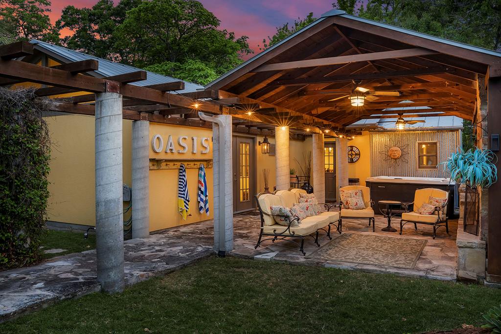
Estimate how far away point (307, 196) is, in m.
8.43
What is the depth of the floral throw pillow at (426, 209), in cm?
825.0
